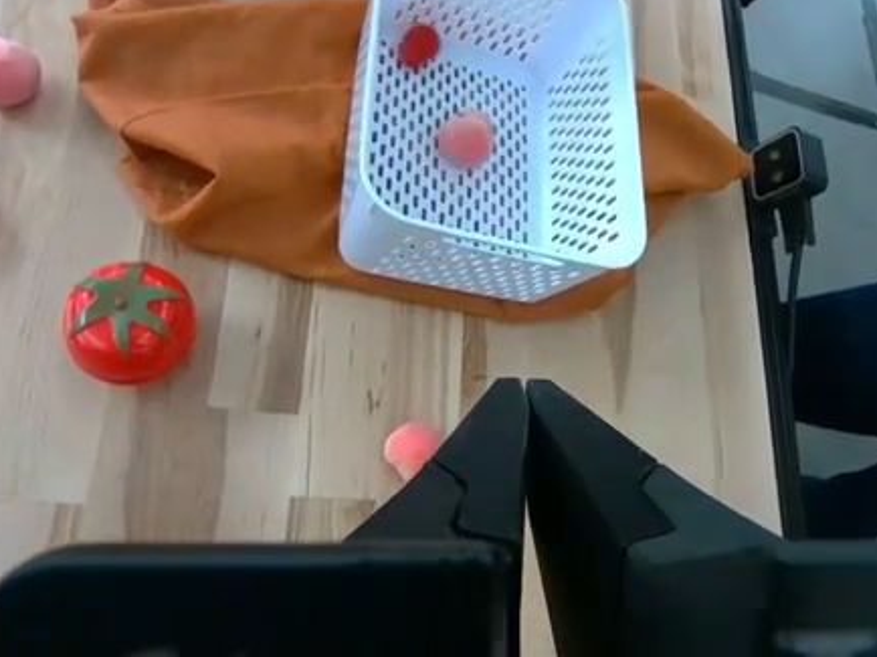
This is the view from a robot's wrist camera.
Along where the gripper points, the separation between its tips and the white basket at x=467, y=213 is 295 mm.
The left-right offset of the white basket at x=467, y=213 with respect to the end effector is 16 mm to the left.
With respect to the gripper tips, the lateral displacement of the tomato at x=128, y=314 is 157 mm to the left.
The forward offset of the tomato at x=128, y=314 from the gripper's fingertips along the tool axis is 159 mm.
